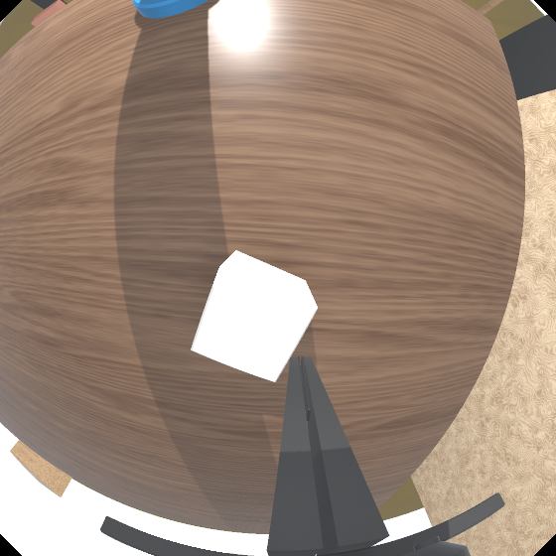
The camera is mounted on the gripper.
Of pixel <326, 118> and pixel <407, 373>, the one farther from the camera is pixel <407, 373>.
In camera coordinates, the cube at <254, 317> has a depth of 11.5 cm.
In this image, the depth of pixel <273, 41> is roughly 11.4 cm.
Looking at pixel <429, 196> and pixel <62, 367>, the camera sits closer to pixel <429, 196>.
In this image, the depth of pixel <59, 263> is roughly 15.7 cm.
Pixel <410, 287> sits 16.8 cm from the camera.
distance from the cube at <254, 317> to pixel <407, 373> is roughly 17.4 cm
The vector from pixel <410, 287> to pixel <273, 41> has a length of 22.4 cm.
